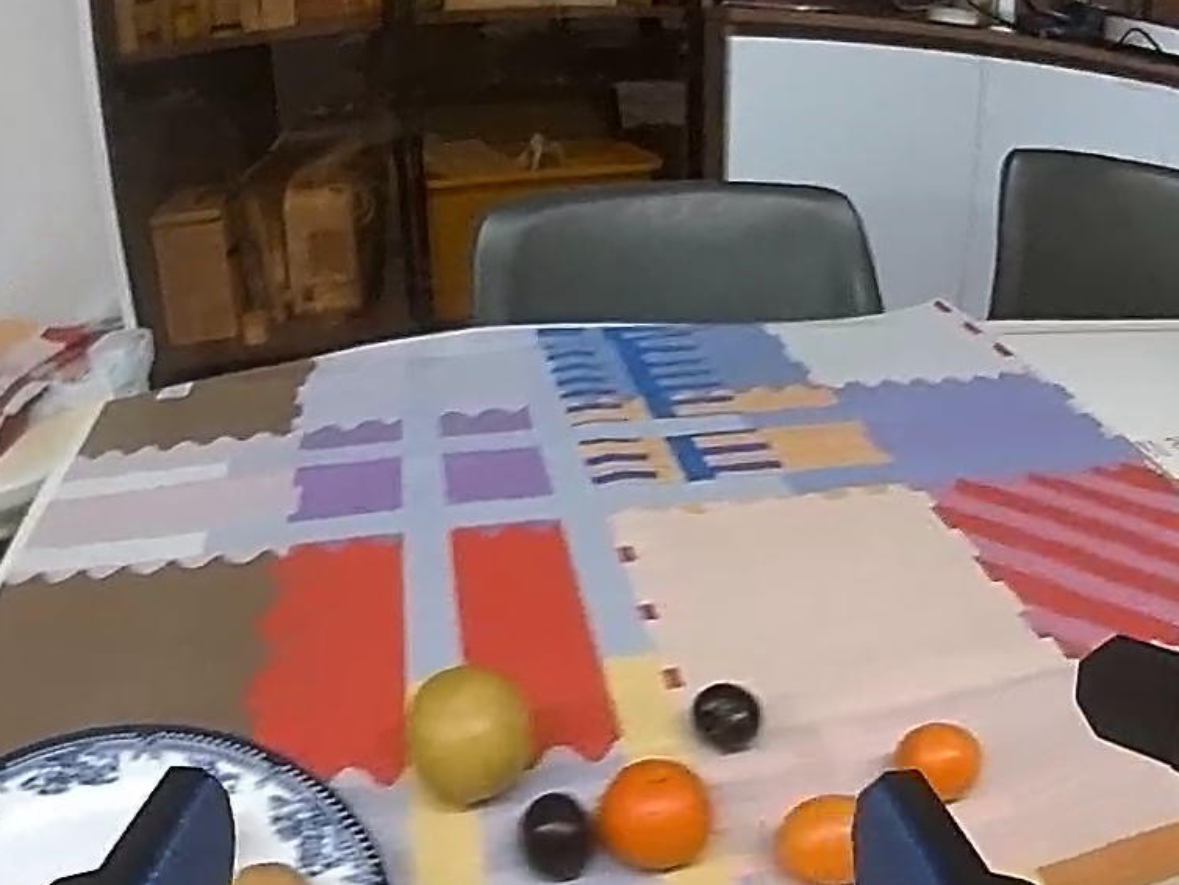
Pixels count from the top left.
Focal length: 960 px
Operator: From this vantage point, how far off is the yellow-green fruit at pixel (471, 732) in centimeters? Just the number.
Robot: 33.3
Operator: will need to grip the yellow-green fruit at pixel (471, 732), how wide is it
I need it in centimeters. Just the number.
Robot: 4.6
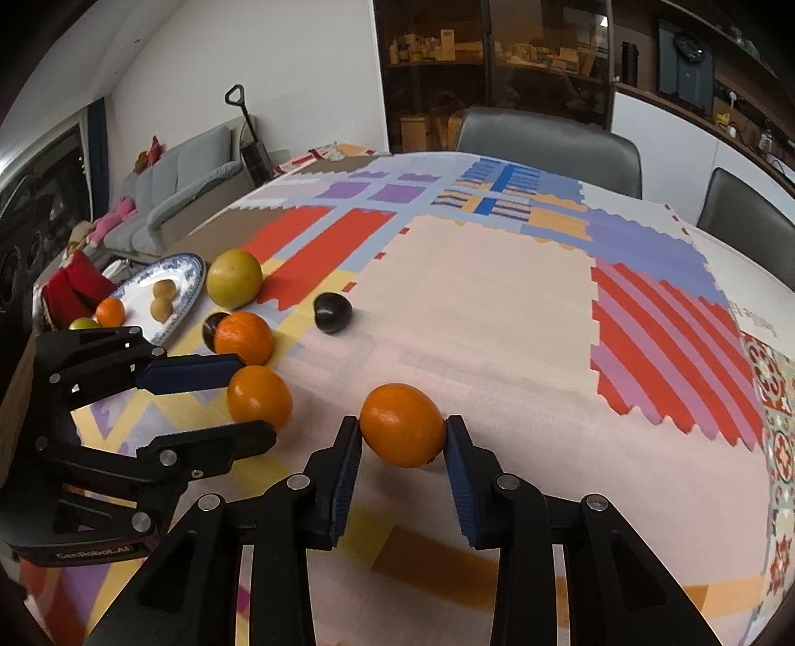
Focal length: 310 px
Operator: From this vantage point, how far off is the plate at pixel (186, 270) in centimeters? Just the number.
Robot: 27.9
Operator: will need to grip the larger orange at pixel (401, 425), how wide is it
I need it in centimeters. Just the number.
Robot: 3.3
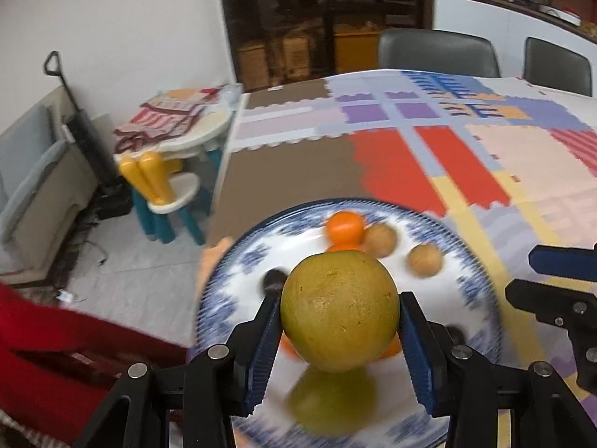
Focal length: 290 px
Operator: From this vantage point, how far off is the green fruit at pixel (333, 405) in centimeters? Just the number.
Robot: 11.4
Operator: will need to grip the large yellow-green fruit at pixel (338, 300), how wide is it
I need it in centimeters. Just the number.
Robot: 4.5
